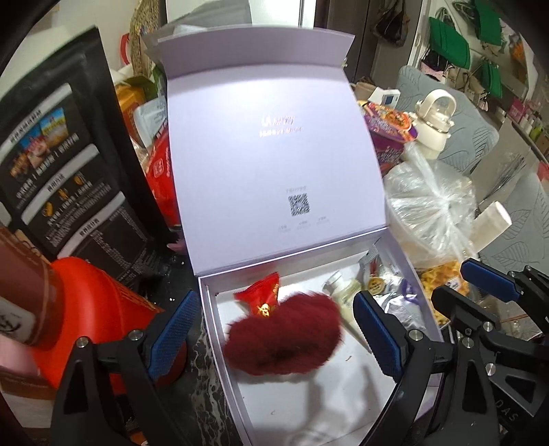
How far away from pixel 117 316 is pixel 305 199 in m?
0.185

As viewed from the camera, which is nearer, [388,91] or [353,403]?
[353,403]

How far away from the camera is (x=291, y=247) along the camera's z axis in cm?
20.1

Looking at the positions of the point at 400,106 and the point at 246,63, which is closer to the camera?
the point at 246,63

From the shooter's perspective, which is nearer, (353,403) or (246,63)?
(353,403)

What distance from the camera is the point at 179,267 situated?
251mm

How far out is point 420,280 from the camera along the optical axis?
0.216m

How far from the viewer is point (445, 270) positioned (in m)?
0.202

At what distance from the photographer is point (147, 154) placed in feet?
0.863

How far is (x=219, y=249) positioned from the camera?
188mm

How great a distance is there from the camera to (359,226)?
215mm

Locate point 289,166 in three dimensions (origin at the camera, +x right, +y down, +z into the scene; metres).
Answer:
(0.015, -0.064, 0.198)

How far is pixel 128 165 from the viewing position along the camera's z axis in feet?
0.439

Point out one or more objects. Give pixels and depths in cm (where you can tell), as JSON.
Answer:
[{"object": "small red packet", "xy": [262, 292], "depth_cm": 20.8}, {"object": "lilac gift box", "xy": [219, 329]}, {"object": "black bag", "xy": [61, 165]}, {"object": "dark red fluffy pouf", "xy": [284, 338]}]

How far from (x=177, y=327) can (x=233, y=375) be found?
5.49 inches

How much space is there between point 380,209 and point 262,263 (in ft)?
0.481

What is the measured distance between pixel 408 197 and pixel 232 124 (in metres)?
0.208

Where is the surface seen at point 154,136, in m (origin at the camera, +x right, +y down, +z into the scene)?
(-0.187, -0.151, 0.269)
